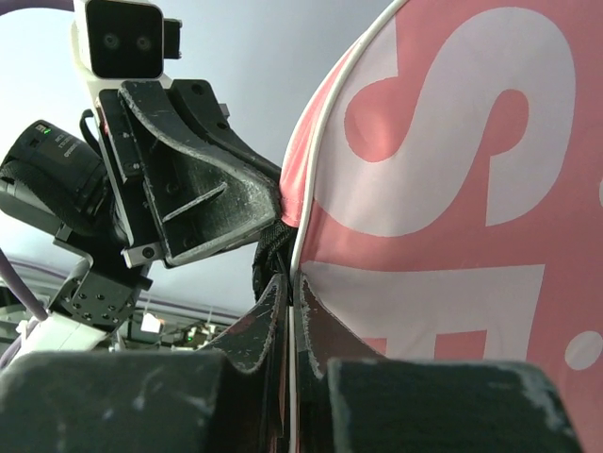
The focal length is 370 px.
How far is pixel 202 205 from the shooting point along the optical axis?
17.4 centimetres

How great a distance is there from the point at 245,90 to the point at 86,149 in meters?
0.28

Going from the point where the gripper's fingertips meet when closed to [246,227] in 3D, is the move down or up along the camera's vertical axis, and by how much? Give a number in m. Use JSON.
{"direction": "up", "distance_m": 0.021}

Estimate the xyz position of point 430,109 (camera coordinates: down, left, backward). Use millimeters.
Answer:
(-42, -45, -127)

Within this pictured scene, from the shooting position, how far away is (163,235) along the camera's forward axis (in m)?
0.18

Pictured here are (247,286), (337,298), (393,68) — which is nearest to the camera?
(393,68)

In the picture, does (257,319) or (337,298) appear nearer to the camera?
(257,319)

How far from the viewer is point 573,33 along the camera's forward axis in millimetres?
127

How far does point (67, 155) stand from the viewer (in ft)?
0.81

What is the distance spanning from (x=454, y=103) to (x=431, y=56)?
18 millimetres

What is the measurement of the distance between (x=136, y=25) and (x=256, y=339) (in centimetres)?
20.6

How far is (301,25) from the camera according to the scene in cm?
43.8

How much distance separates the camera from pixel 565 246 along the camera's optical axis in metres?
0.15

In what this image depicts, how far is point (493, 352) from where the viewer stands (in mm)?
159

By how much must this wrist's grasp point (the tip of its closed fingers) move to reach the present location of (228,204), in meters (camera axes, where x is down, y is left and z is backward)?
(-0.031, 0.028, -0.010)

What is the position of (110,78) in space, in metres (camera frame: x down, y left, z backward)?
(-0.086, 0.109, -0.210)

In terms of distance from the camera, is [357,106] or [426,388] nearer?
[426,388]

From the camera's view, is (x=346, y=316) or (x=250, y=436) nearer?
(x=250, y=436)

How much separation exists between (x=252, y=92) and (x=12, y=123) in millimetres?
350

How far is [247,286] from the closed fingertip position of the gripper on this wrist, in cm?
66.5

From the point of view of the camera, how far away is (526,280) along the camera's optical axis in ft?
0.50

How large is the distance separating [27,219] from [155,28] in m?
0.16

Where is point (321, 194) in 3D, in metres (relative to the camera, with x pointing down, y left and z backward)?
(-0.012, -0.007, -0.132)

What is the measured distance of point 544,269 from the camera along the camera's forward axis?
0.15m

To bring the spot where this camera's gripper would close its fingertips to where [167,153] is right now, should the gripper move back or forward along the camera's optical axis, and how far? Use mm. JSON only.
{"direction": "forward", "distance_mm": 37}

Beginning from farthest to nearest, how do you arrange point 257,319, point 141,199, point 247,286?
point 247,286 → point 141,199 → point 257,319
